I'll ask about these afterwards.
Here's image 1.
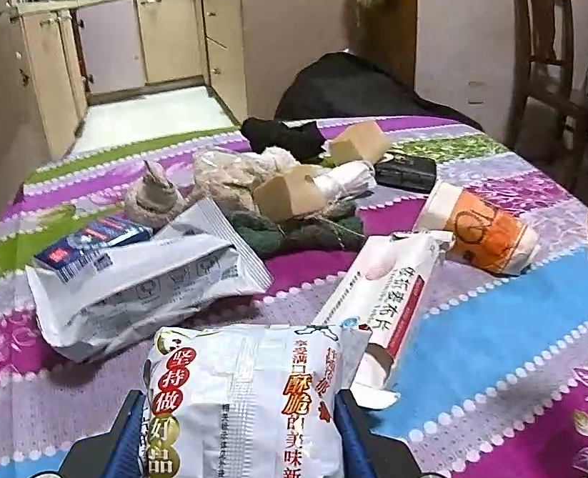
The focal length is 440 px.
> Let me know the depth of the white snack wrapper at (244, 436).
Its depth is about 91 mm.
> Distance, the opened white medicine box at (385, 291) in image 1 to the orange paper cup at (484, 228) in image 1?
The distance is about 106 mm.
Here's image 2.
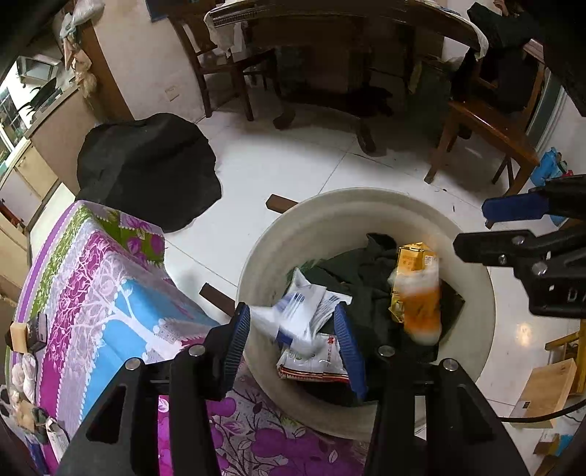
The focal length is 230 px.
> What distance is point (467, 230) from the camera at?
Maybe 716 mm.
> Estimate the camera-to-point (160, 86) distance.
Looks like 928 mm.
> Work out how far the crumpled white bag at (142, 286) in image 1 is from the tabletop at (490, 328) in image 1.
The distance is about 209 mm.
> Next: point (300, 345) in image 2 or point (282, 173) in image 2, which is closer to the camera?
Point (300, 345) in image 2 is the nearer one.
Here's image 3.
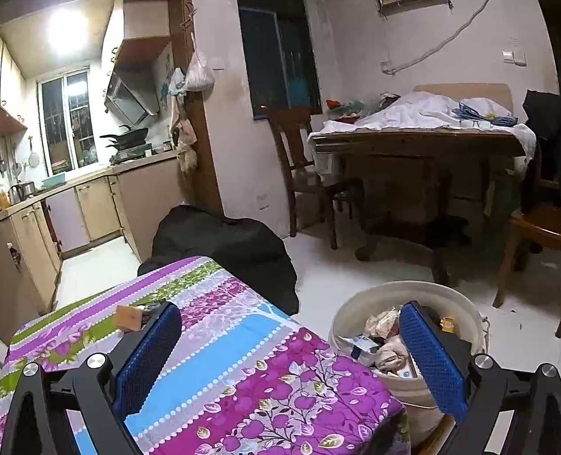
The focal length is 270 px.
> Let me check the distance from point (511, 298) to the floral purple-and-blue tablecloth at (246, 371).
Around 1254 mm, point to point.
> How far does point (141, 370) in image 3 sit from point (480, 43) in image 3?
~2145 mm
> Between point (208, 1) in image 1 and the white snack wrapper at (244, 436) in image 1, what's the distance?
Close to 2497 mm.
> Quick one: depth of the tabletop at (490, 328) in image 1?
The camera is 248 mm from the tabletop at (490, 328) in image 1.
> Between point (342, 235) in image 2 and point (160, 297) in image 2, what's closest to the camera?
I'd say point (160, 297) in image 2.
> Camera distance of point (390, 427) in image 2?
41 mm or so.
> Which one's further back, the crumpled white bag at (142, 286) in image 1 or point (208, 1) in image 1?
Point (208, 1) in image 1 is the more distant one.
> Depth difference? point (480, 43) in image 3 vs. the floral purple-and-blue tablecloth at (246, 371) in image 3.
Looks like 809 mm.
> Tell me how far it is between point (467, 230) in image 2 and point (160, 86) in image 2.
Just about 1797 mm.
